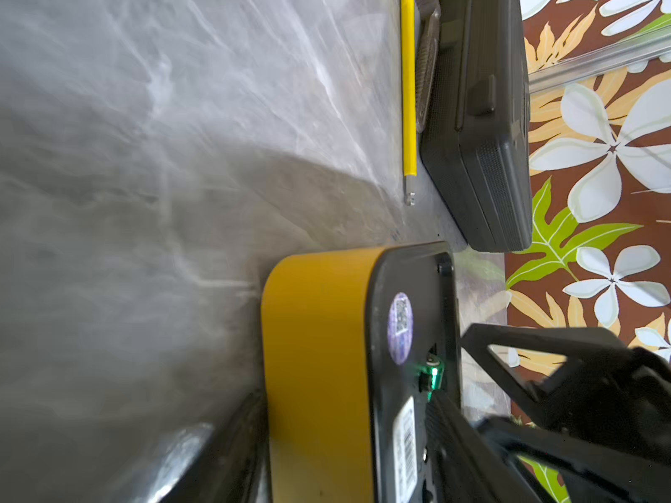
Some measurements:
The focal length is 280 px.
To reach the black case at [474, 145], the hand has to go right.
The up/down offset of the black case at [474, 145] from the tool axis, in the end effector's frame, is six centimetres up.
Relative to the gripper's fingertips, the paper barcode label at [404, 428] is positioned two centimetres to the right, zero centimetres down and one centimetre back.
